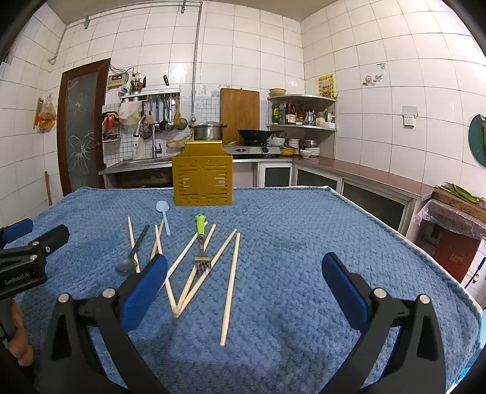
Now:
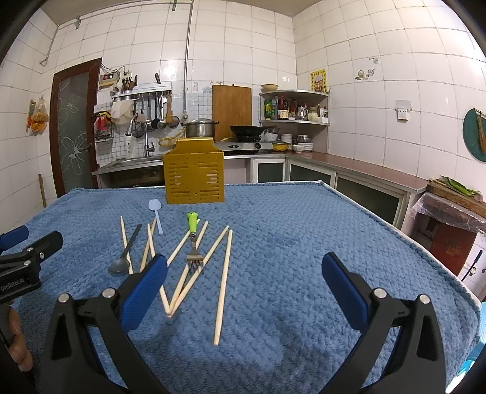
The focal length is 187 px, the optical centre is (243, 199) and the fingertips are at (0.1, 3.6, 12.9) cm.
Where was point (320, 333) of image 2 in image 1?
[324, 336]
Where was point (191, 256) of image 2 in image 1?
[199, 258]
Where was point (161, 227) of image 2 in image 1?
[168, 228]
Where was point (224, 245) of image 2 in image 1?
[232, 248]
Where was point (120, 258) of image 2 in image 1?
[127, 258]
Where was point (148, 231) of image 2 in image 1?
[156, 232]
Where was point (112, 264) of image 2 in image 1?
[119, 263]
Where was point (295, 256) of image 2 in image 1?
[301, 261]
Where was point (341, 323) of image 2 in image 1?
[345, 326]
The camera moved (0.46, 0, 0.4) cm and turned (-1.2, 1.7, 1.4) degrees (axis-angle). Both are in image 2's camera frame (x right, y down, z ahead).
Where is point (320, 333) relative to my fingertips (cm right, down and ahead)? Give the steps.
Match in image 1: (324, 336)
Lens distortion: too large to triangulate
Depth ≈ 14.5 cm
Right of the camera ≈ 8.0 cm
Down from the camera ≈ 13.9 cm
From the fingertips = (right, down, depth) − fingertips = (8.0, 13.9, 14.5) − (0.1, 3.6, 12.9) = (7.9, 10.3, 1.6) cm
Between the fingers? no
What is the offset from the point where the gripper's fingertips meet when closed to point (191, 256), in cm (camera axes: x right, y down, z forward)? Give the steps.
Match in image 1: (199, 258)
Lens distortion: small
Corrected for the turn = (199, 258) rotated by (1.2, -1.7, -1.4) degrees = (195, 255)
Shift in x = 195 − 191 = 4 px, too small to triangulate
Depth ≈ 25.7 cm
Right of the camera ≈ -7.6 cm
Down from the camera ≈ 8.4 cm
From the fingertips = (right, down, depth) − fingertips = (-7.6, 8.4, 25.7) − (0.1, 3.6, 12.9) = (-7.7, 4.8, 12.8) cm
Between the fingers? no
